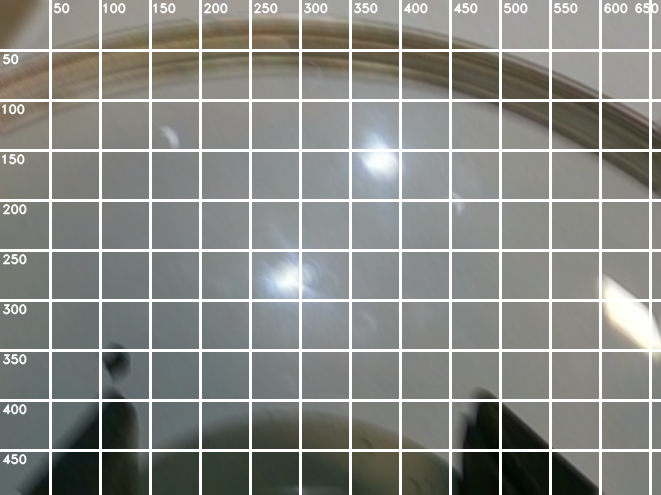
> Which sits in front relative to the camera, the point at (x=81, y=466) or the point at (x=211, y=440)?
point at (x=81, y=466)
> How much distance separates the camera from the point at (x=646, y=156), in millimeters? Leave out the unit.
172
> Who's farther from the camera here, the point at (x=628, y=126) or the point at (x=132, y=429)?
point at (x=628, y=126)
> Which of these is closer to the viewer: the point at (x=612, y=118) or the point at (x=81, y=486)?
point at (x=81, y=486)
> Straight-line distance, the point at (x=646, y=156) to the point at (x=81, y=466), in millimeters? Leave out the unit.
137
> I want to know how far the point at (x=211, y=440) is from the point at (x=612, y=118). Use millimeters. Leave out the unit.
120
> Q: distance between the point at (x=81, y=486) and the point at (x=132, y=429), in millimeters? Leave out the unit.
14
